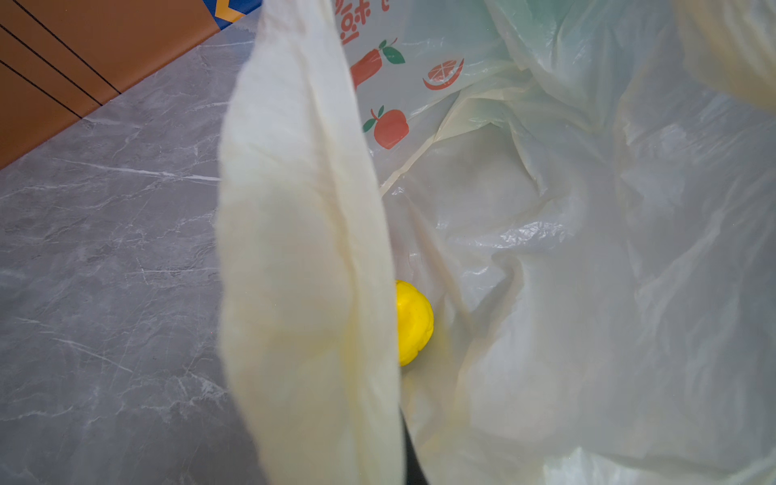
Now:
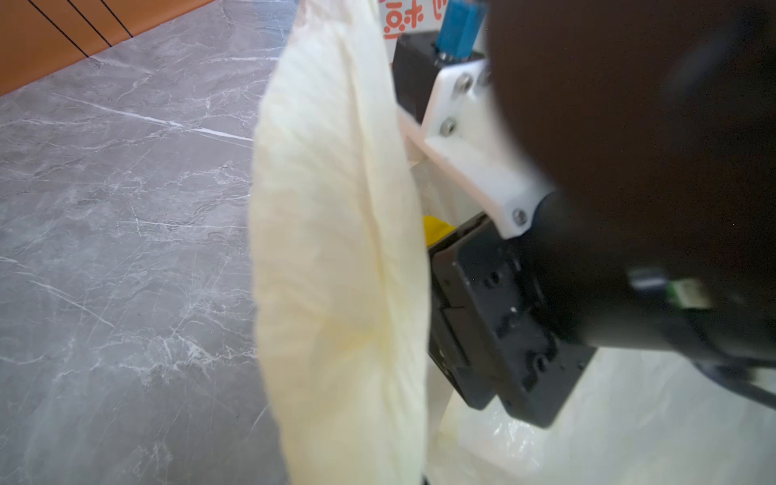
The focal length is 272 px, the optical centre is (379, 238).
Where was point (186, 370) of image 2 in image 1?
[202, 404]
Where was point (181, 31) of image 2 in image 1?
[164, 83]
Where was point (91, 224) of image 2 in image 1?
[101, 279]
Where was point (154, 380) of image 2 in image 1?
[174, 417]
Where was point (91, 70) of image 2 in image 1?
[85, 132]
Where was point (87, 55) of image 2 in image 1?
[81, 116]
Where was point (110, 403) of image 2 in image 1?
[137, 442]
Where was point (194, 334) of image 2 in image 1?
[205, 370]
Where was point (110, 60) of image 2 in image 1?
[102, 120]
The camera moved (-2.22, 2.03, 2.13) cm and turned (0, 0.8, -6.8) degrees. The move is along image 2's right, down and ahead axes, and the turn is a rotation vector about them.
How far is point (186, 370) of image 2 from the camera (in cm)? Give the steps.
In image 1: (202, 404)
Lens distortion: small, but non-square pixels can throw off triangulation
Depth by eye ≈ 23.9 cm
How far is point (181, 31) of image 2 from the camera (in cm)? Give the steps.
In image 1: (164, 83)
Lens distortion: small, but non-square pixels can throw off triangulation
Depth by eye ≈ 41.3 cm
